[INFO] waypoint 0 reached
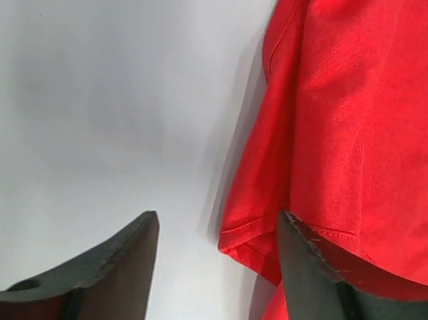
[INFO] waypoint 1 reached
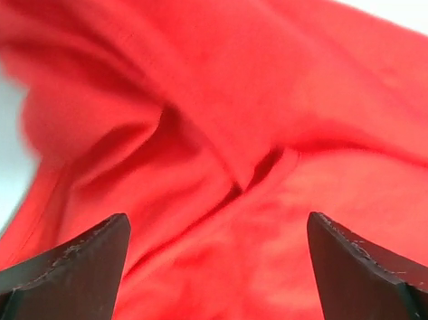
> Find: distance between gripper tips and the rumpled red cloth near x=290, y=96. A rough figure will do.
8 cm
